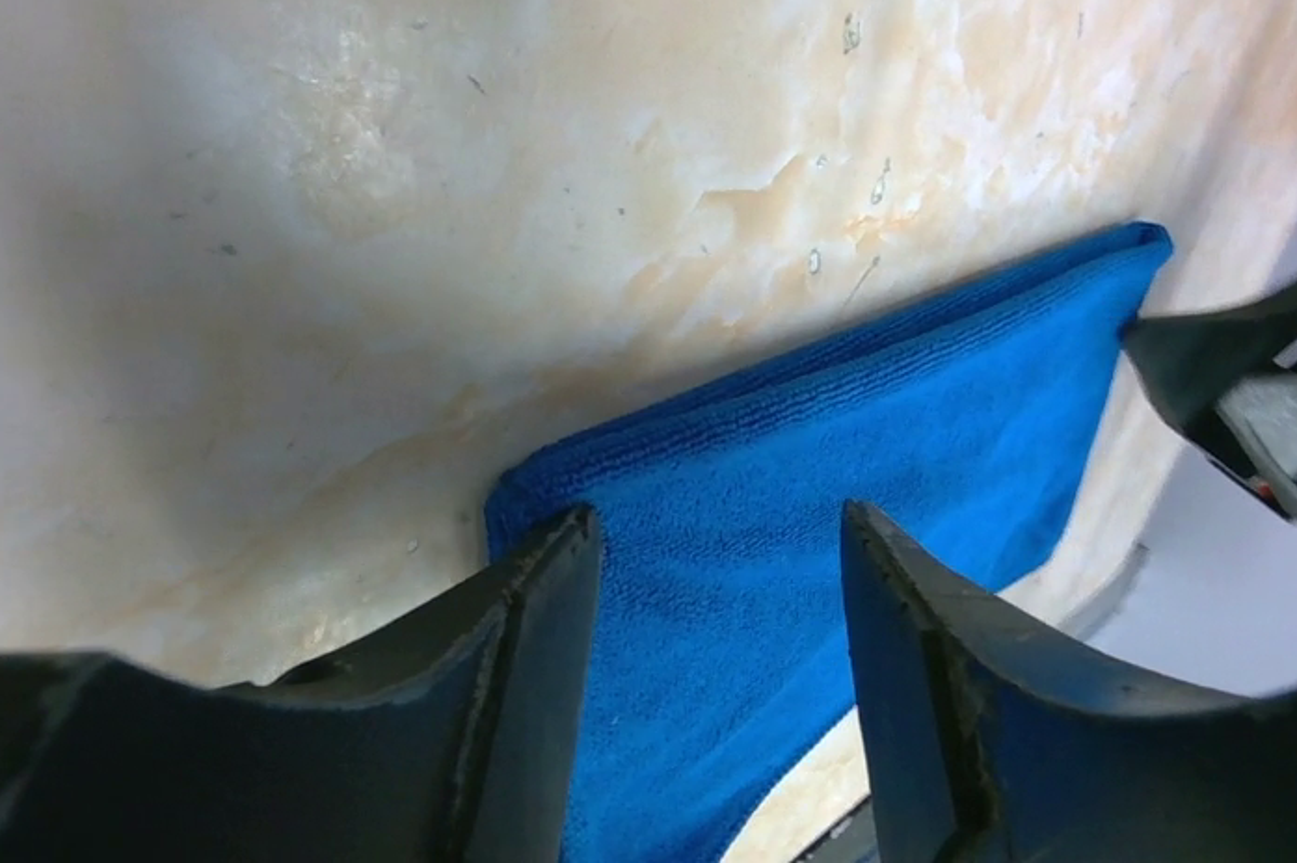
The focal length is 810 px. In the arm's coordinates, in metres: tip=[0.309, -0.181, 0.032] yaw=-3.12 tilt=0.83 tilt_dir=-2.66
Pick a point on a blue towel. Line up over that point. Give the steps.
Blue towel: pixel (925, 415)
Going straight down, the gripper lands at: (669, 490)
Error right in the picture ≈ 0.095 m
Error up in the picture ≈ -0.021 m (as if seen from straight overhead; perspective puts the point's pixel above the landing spot)
Picture right, in the arm's axes = (cos(yaw), sin(yaw)) = (cos(-3.12), sin(-3.12)) = (-1.000, -0.022)
Picture up, in the arm's axes = (-sin(yaw), cos(yaw)) = (0.022, -1.000)
Move = error right · picture right + error up · picture up = 0.095 · (-1.000, -0.022) + (-0.021) · (0.022, -1.000) = (-0.095, 0.019) m
Target = tip + move = (0.309, -0.181) + (-0.095, 0.019) = (0.214, -0.162) m
Length of the move = √((-0.095)² + 0.019²) = 0.097 m
Lined up already (within 0.02 m)? 0.097 ≥ 0.02, so no
